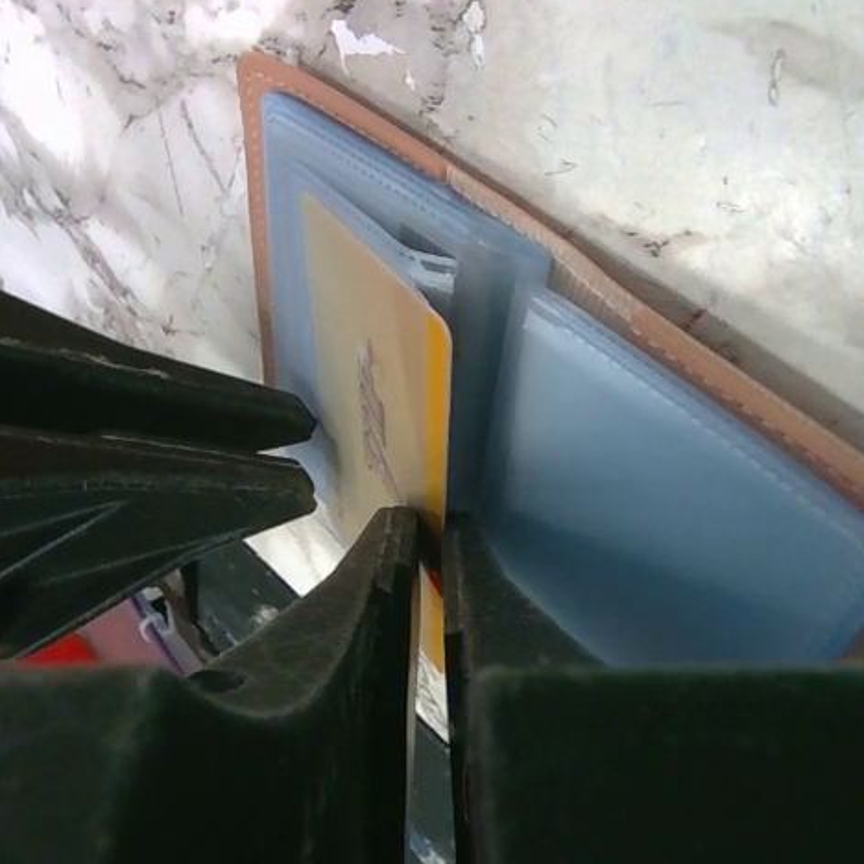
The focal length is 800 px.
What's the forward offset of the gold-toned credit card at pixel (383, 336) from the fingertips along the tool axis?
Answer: Close to 25mm.
